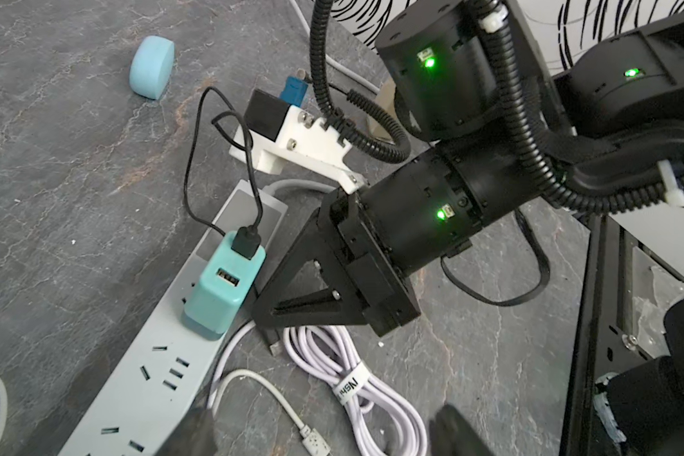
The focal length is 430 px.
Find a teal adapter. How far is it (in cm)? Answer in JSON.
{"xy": [220, 289], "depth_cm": 22.3}
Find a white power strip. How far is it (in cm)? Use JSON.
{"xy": [140, 371], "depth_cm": 22.7}
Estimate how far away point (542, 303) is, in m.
0.440
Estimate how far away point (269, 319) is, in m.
0.294
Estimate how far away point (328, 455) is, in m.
0.268
